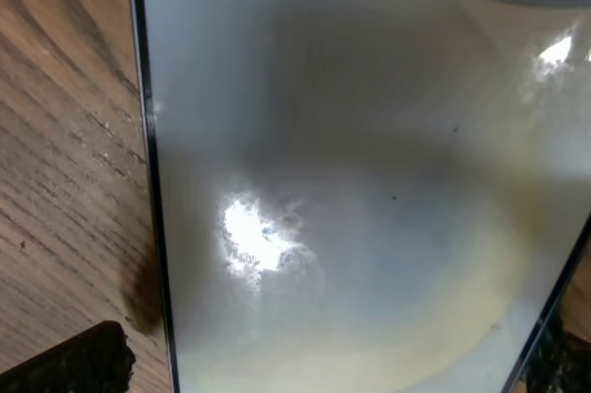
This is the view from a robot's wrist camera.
Prompt: I'd like the distance from the camera to the phone.
Response: 6.7 cm

Prompt: Is the gripper to the left of the phone in the image? (yes/no)
Response: Yes

